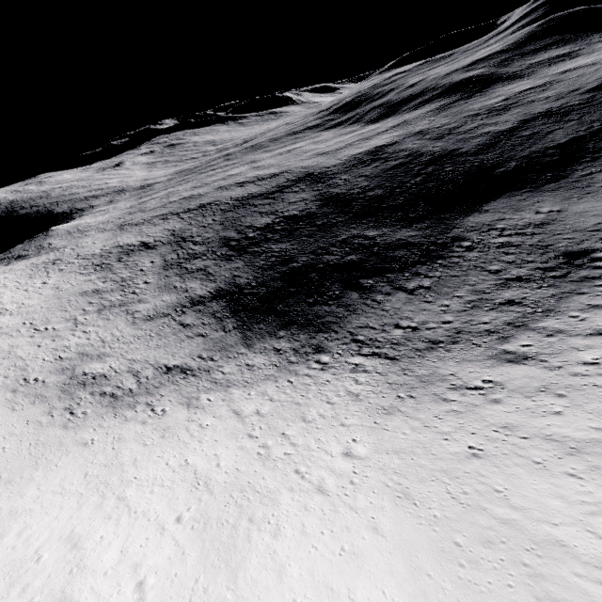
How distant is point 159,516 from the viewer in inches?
720

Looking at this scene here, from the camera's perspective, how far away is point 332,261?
1783 inches

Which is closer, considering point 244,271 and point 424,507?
point 424,507

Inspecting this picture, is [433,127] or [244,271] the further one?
[433,127]

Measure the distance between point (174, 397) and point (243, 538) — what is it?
19121 millimetres

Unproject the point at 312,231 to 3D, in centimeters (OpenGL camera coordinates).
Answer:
(209, 1230, -5353)

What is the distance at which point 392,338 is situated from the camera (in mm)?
30391

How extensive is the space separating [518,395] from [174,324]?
39.0m

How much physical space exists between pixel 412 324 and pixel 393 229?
20346mm

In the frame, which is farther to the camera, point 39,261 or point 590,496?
point 39,261

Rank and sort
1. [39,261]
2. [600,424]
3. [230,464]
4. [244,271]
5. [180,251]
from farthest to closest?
1. [39,261]
2. [180,251]
3. [244,271]
4. [230,464]
5. [600,424]

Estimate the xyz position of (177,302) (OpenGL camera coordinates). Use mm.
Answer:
(-18929, -216, -46062)

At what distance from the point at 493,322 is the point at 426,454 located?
566 inches

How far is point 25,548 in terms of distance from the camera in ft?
57.7

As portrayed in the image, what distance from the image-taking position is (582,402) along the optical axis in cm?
1773

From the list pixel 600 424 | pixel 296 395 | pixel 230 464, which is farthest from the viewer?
pixel 296 395

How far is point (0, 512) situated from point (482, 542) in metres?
29.6

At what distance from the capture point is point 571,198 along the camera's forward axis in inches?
1373

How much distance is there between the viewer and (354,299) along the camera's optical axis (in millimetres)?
37469

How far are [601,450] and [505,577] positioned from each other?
8.53 meters

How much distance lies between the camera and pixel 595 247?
27.9 m

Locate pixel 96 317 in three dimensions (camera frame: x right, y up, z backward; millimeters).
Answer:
(-30034, -2417, -44188)

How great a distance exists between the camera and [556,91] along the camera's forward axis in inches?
2330
